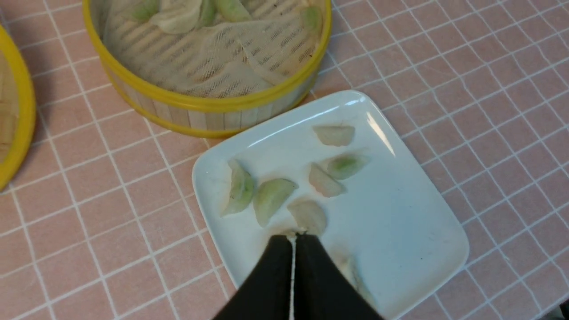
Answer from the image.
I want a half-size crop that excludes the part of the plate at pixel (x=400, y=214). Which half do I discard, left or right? right
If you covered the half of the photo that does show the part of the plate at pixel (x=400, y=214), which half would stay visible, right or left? left
